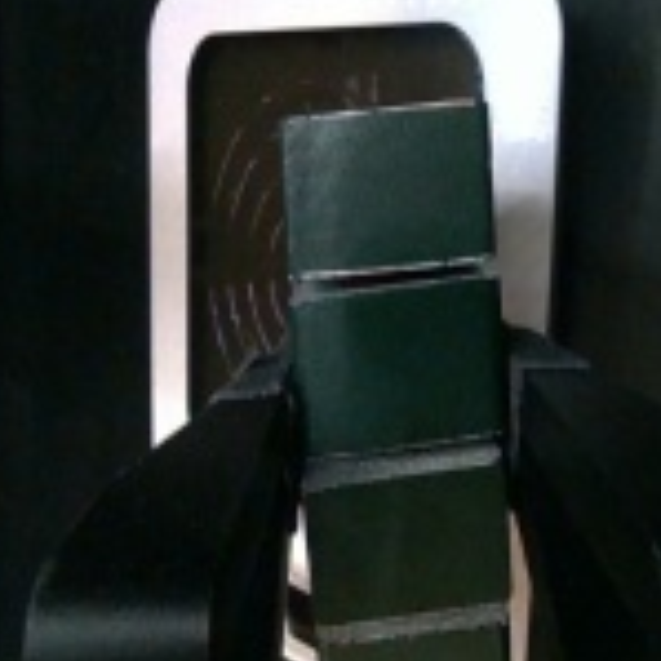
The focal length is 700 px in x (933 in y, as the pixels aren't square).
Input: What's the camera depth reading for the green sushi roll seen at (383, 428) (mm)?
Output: 122 mm
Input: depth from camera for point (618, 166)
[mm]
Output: 198 mm
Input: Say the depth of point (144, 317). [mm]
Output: 369 mm
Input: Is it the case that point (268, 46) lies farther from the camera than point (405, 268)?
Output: yes
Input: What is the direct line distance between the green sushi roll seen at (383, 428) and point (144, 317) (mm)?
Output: 270 mm
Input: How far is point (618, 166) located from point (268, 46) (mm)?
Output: 127 mm
